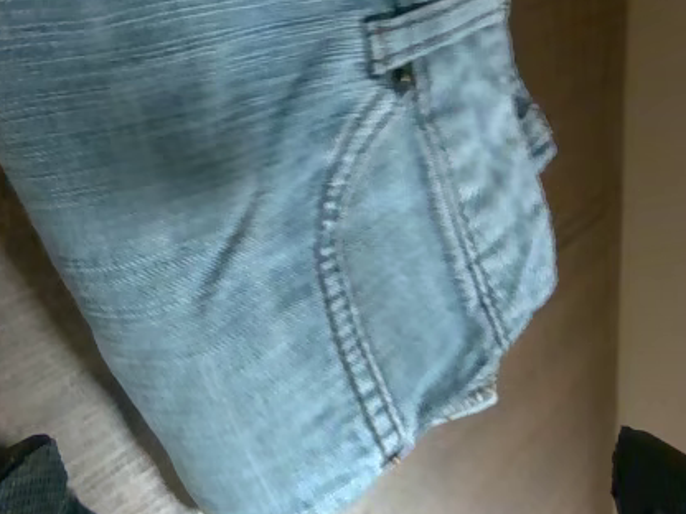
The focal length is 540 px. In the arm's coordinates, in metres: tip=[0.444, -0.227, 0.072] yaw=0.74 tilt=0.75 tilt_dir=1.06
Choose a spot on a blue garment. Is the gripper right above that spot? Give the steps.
Blue garment: at (267, 132)
Where the gripper would land: (205, 394)
Offset right in the image ~ 0.013 m
Offset up in the image ~ 0.059 m
Image right, in the arm's axes = (cos(yaw), sin(yaw)) = (cos(0.74), sin(0.74)) = (0.738, 0.674)
Image up, in the arm's axes = (-sin(yaw), cos(yaw)) = (-0.674, 0.738)
Move = offset right * image right + offset up * image up = 0.013 * (0.738, 0.674) + 0.059 * (-0.674, 0.738) = (-0.030, 0.052) m
Target = tip + move = (0.444, -0.227) + (-0.030, 0.052) = (0.414, -0.175) m
Distance to move = sqrt((-0.030)**2 + 0.052**2) = 0.060 m
Lined up (within 0.02 m)? 0.060 >= 0.02, so no
